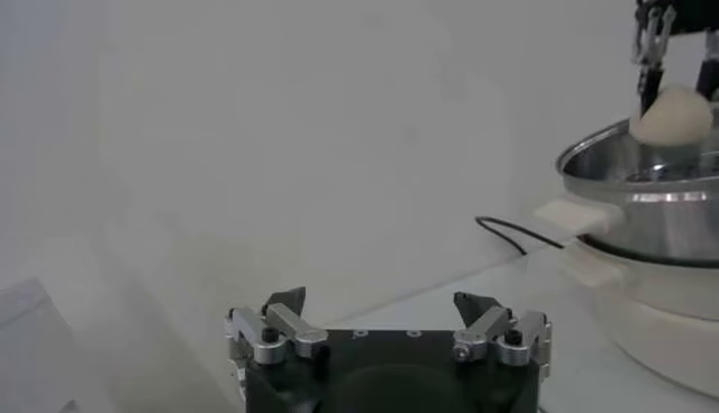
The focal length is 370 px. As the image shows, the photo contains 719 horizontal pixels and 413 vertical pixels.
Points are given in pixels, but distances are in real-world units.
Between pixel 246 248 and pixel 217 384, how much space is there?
1.012 feet

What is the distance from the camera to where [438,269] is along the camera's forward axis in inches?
27.89

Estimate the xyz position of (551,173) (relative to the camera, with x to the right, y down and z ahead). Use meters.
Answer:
(0.345, -0.063, 0.670)

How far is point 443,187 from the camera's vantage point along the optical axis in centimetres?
66.7

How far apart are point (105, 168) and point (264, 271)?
329 mm

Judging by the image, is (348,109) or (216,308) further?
(216,308)

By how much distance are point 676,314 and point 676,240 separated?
79 mm

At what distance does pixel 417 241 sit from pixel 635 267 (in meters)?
0.389

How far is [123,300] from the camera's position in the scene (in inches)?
27.77

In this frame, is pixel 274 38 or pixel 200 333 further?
pixel 200 333

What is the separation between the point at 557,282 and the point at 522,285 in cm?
5.4

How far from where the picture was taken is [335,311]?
0.722 m

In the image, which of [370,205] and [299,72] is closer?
[299,72]

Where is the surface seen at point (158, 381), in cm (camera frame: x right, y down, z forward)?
(-41.7, 35.5, 75.3)

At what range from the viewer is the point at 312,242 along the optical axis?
685 millimetres

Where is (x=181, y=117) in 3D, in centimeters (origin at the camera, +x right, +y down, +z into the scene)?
(-30.4, -15.3, 62.0)

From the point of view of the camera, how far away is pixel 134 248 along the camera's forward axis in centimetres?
67.8

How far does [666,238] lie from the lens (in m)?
0.301

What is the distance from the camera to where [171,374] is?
2.457 ft

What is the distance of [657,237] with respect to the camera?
30.6cm

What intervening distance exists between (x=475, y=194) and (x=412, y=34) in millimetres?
296
